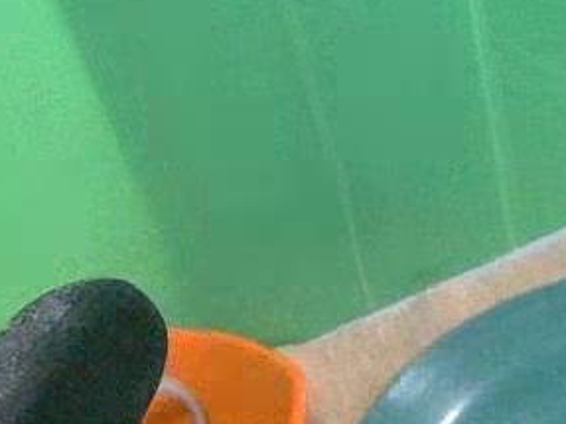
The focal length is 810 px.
**Tell me the distance from the camera to the spot at pixel (68, 97). Answer in cm.**
32.8 cm

**Tell me the distance from the camera to the spot at pixel (302, 269). Answer in cm.**
37.3 cm

**Tell me the distance from the camera to the spot at pixel (302, 271). Answer in cm.**
37.3 cm

**Tell me the distance from the camera to the spot at pixel (221, 292). Answer in cm.**
36.9 cm

**Tell me the distance from the camera to the spot at pixel (62, 411). Answer in cm.**
7.3 cm

